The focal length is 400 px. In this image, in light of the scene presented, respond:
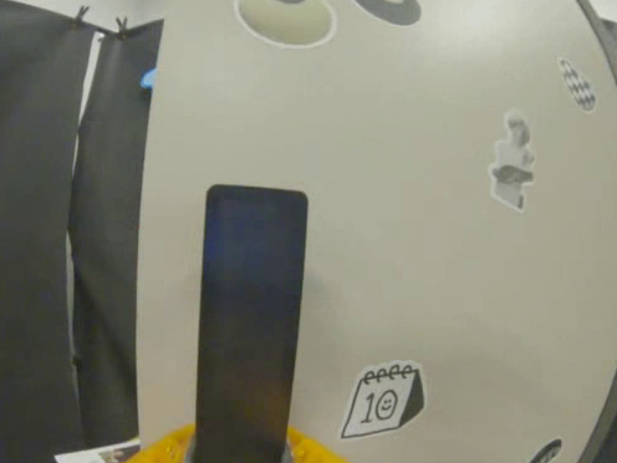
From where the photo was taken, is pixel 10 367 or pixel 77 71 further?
pixel 77 71

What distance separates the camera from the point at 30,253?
0.846 metres

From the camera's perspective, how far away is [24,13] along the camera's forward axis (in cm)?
75.0

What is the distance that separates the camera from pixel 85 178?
0.989m

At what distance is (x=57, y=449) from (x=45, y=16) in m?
1.498

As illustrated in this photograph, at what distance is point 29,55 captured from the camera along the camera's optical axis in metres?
0.803

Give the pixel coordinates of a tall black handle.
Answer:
(250, 319)

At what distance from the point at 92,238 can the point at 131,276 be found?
17.4 centimetres

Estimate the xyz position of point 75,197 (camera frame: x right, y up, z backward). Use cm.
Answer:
(-64.3, 12.7, -98.5)

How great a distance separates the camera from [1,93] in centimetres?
74.8

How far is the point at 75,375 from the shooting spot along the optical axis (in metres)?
0.934

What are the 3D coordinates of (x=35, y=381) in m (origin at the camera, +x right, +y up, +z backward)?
(-0.716, -0.449, -0.811)

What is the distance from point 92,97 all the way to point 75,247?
0.534 meters

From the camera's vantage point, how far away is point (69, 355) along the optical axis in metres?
0.911

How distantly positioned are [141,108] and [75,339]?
77.3 cm

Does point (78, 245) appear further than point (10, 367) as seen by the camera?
Yes

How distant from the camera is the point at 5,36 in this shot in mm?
719
